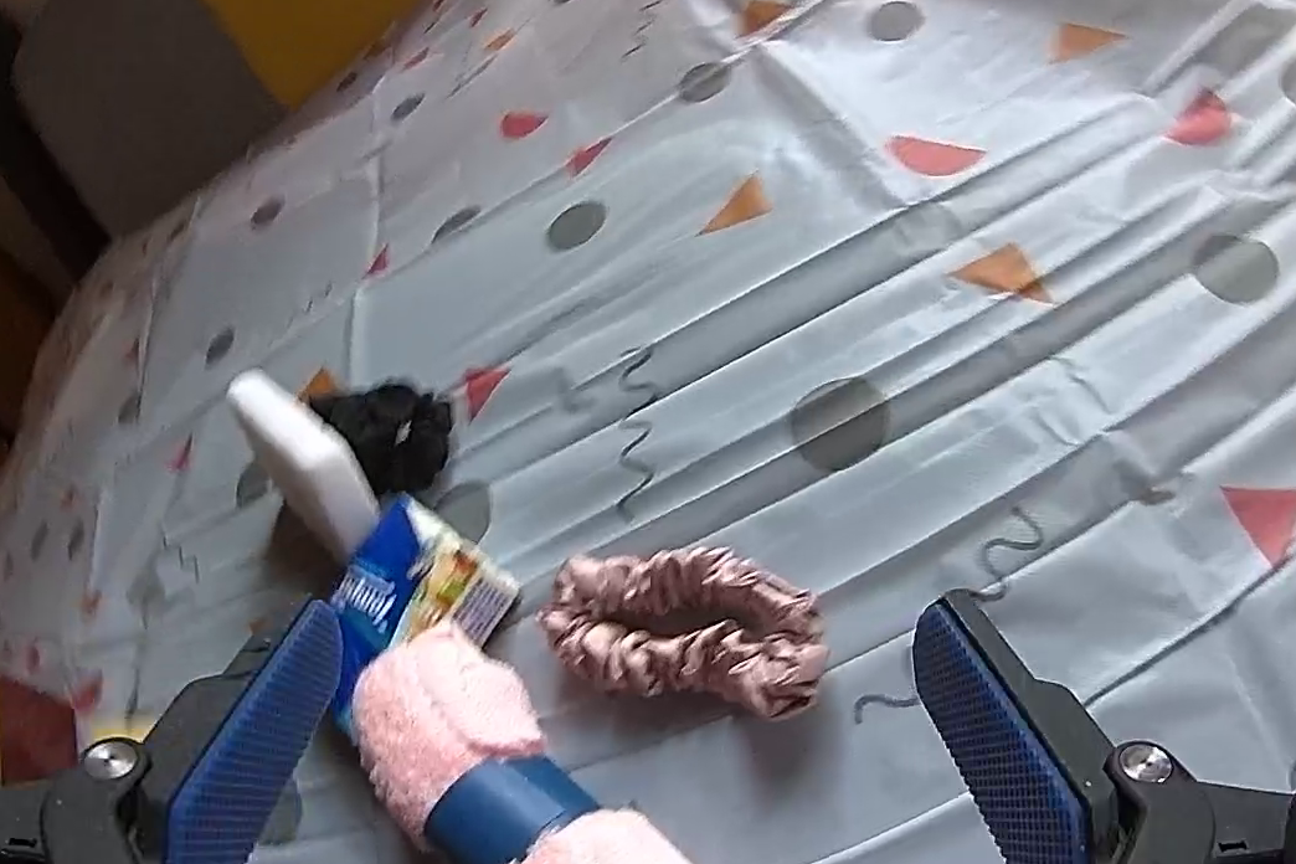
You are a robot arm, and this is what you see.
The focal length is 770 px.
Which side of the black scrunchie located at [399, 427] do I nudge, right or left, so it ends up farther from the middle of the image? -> right
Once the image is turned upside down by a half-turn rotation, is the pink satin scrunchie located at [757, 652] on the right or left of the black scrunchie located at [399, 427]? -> left
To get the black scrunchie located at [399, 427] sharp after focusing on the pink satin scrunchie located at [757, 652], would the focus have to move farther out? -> yes
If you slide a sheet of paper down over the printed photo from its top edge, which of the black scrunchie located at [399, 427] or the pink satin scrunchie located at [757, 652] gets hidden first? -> the black scrunchie
